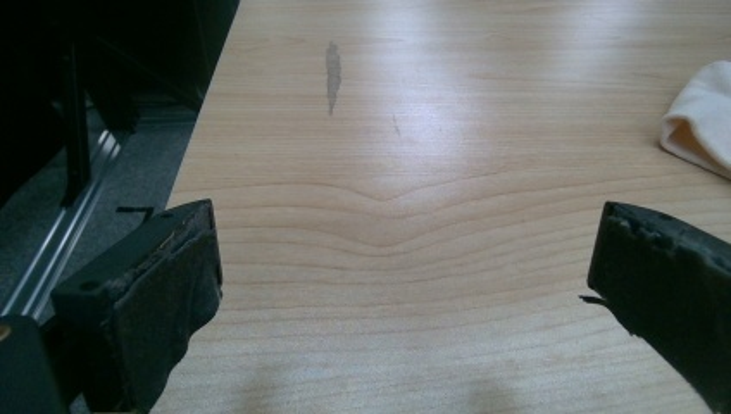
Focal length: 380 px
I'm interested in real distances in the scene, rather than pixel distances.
**How far is the spot at pixel (157, 288) to the spot at pixel (516, 112)? No need to be exact. Say it as you would aloud.**
Twenty-one centimetres

**I want to know how far the spot at pixel (192, 21) is from the camera. No need to be exact. Say it as you would aloud.**
One hundred fourteen centimetres

**The spot at pixel (728, 230) — depth? No need to be exact. Say it as you would aloud.**
Sixteen centimetres

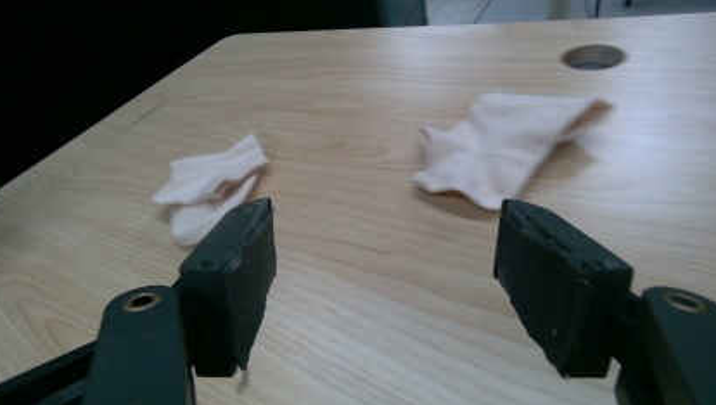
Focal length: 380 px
**How far is the spot at pixel (172, 276) to the spot at pixel (431, 253)? No need to be exact. Say it as you would aloud.**
Eighteen centimetres

**I want to know how far the spot at pixel (172, 276) is from the camera. No need to be exact. Say it as you would aloud.**
Twenty-six centimetres

**The spot at pixel (453, 239) — depth? No need to be exact. Say it as you would aloud.**
Twenty-three centimetres

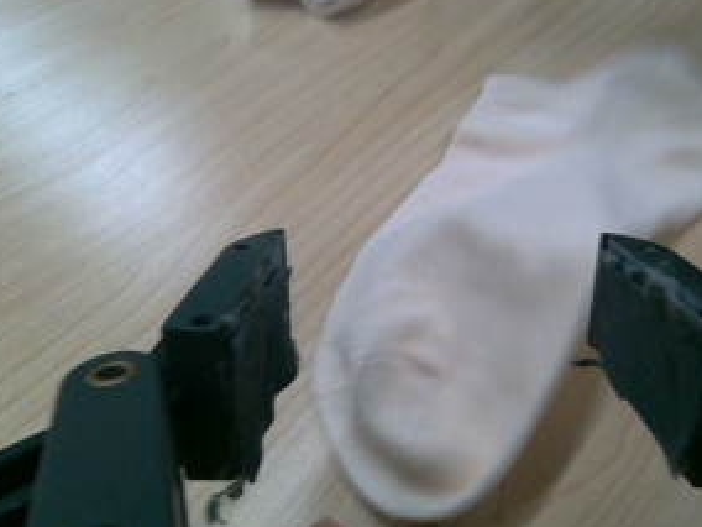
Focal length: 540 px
**How far is the spot at pixel (505, 283) to the spot at pixel (80, 285)? No need to be exact. Say it as you would aloud.**
Thirteen centimetres

**I want to know how far the spot at pixel (661, 241) is from the camera. No need to be exact. Say it as you would aloud.**
Sixteen centimetres

**The spot at pixel (233, 134) — depth? No need to be exact. Say it as you would aloud.**
Twenty-two centimetres

